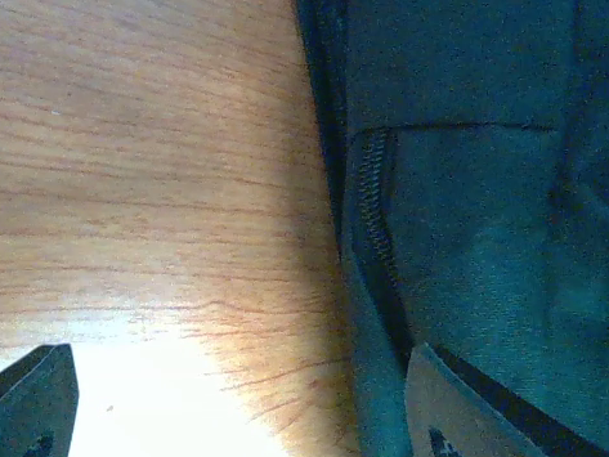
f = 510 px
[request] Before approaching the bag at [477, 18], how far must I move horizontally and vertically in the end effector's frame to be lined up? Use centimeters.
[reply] right: 5.6 cm, up: 5.9 cm
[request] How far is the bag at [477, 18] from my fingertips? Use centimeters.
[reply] 9.9 cm
